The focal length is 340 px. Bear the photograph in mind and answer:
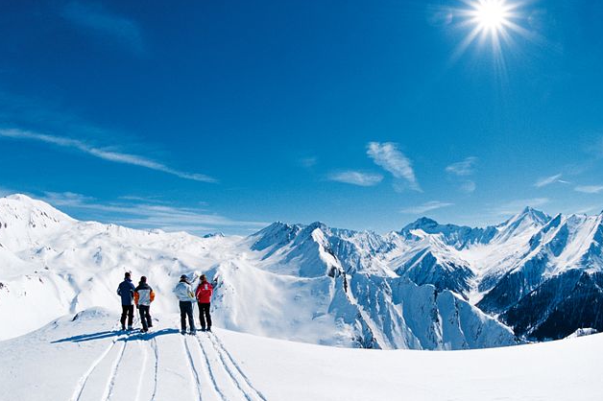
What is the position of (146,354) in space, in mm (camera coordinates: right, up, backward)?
(-5223, -5249, -11021)

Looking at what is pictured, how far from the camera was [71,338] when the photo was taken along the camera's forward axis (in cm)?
1301

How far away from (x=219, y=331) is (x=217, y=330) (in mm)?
333

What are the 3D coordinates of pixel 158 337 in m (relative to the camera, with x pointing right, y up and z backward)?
(-5.77, -5.61, -13.28)

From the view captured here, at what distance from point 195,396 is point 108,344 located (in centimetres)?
583

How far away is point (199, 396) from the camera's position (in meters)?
8.08

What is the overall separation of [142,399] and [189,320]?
730cm

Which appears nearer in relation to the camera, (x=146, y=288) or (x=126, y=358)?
(x=126, y=358)

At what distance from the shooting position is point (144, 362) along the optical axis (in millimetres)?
10282

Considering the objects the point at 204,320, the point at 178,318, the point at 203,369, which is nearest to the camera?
the point at 203,369

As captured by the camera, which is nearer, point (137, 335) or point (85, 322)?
point (137, 335)

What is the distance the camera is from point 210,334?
47.6 feet

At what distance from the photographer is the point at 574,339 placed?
13.6 meters

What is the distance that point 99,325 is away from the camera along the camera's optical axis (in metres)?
15.6

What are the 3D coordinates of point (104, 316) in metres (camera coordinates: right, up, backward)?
(-10.84, -6.46, -17.95)

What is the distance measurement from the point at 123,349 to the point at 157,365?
2269 millimetres

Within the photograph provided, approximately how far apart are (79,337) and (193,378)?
23.6 ft

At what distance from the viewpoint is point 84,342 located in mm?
12168

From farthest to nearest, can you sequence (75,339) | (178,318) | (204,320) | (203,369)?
(178,318)
(204,320)
(75,339)
(203,369)

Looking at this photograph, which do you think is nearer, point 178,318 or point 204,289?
point 204,289

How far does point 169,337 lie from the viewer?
13346 millimetres

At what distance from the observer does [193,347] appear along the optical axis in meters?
12.1

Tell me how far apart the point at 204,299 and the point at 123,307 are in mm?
3561
